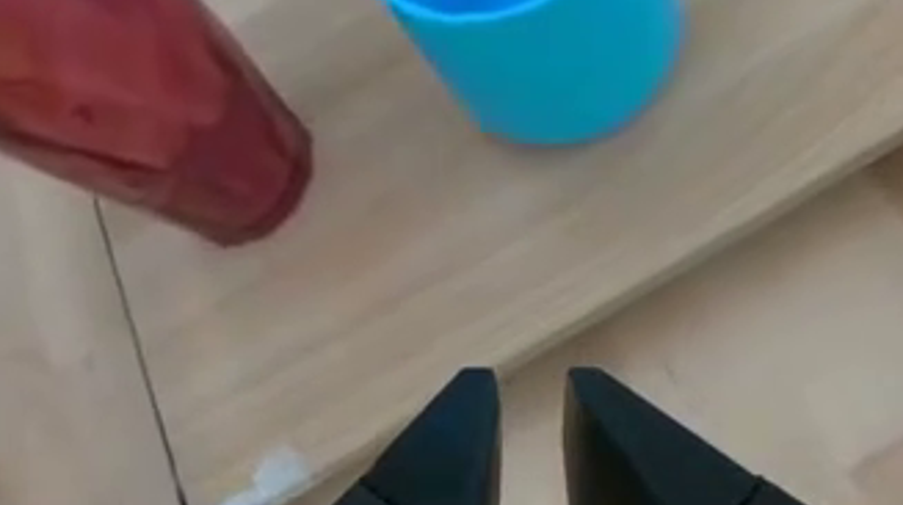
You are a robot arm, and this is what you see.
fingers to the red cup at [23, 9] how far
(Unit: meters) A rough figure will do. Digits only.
0.19

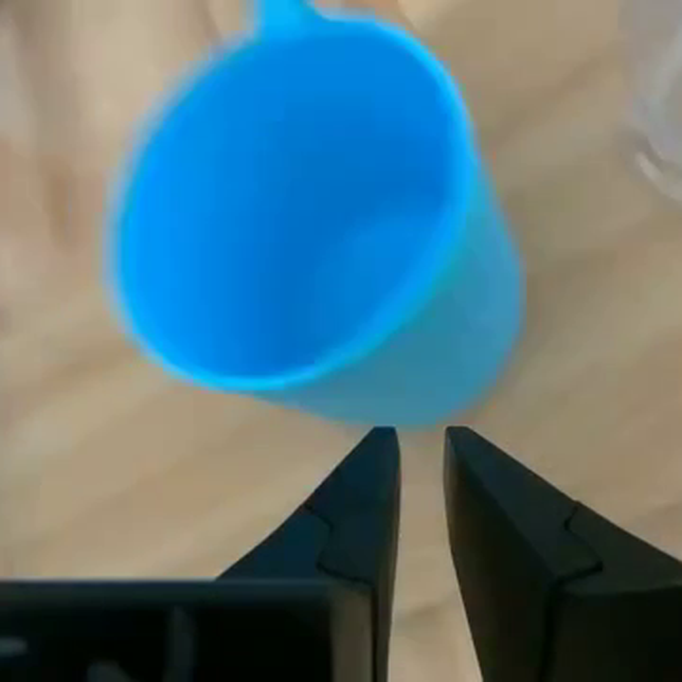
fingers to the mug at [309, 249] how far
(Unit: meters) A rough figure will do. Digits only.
0.12

